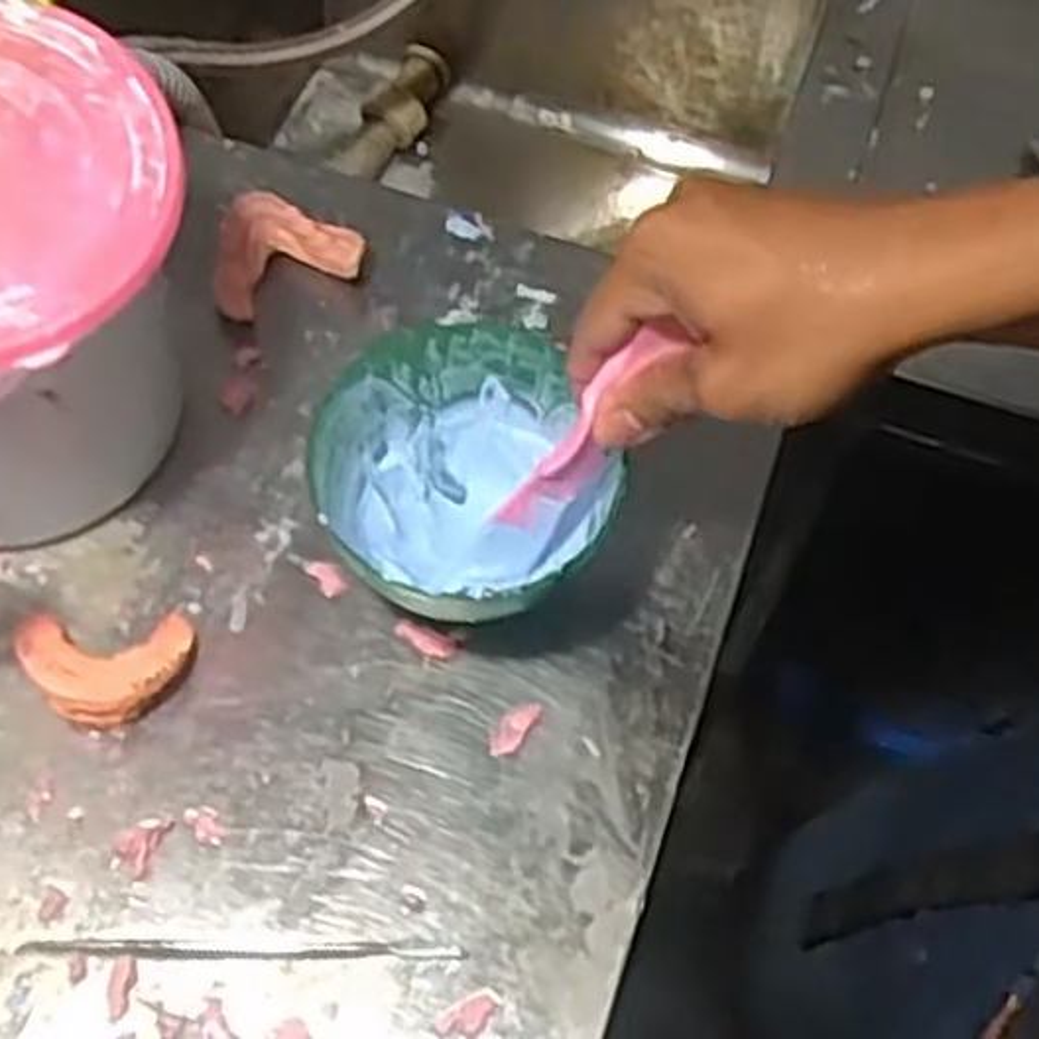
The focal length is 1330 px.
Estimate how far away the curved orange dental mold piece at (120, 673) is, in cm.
52.9
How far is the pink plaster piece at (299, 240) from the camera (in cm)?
64.0
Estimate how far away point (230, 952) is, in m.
0.48
